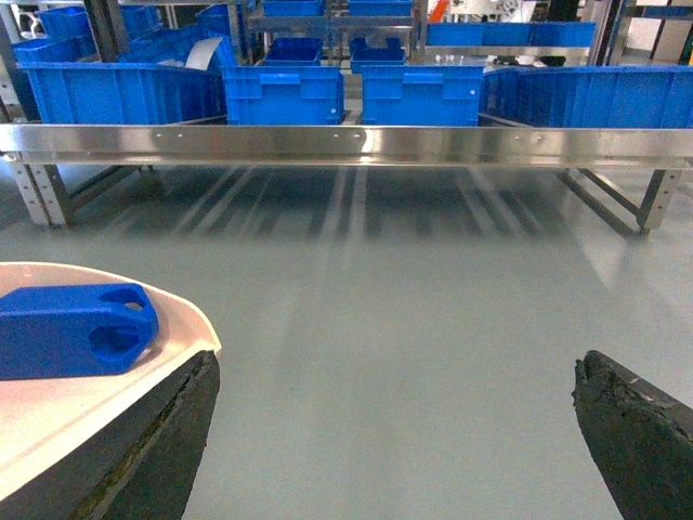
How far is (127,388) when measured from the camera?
0.804 feet

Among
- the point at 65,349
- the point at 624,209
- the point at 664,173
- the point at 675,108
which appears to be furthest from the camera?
the point at 624,209

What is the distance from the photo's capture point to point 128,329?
25.5 centimetres

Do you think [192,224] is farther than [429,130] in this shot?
Yes

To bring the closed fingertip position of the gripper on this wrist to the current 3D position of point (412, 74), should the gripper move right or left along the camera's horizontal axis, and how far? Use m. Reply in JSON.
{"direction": "right", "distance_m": 0.141}

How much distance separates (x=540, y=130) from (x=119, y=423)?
1.251 meters

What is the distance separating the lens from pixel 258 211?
1.553 m

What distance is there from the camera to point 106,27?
170.8 cm

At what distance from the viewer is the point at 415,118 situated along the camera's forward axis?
1181 mm

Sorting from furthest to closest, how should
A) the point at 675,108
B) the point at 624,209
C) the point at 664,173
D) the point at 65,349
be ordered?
the point at 624,209, the point at 664,173, the point at 675,108, the point at 65,349

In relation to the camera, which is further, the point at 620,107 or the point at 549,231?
the point at 549,231

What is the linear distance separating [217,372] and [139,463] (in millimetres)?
35

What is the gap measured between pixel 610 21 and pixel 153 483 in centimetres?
213.1

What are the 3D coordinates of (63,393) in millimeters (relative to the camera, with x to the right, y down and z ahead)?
(-164, 70, 242)

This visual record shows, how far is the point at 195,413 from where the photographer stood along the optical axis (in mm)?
88

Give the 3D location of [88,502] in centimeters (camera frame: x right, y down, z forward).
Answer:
(-3.7, 3.3, 6.0)

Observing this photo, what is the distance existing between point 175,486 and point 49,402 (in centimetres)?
20.7

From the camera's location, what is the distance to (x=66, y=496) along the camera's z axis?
2.38 inches

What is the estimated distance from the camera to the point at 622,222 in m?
1.420

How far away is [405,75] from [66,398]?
1100mm

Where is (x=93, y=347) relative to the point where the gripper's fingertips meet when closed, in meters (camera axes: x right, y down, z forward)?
(-0.160, 0.022, 0.148)

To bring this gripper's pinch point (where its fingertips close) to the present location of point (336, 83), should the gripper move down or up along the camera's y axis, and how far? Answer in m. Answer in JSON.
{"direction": "up", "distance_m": 0.529}

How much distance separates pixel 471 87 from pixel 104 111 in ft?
3.238

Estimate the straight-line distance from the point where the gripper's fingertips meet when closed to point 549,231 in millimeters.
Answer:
1404

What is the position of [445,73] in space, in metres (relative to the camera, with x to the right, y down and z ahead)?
(0.236, -0.509, 1.116)

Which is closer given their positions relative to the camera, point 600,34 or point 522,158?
point 522,158

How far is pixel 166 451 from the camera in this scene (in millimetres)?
77
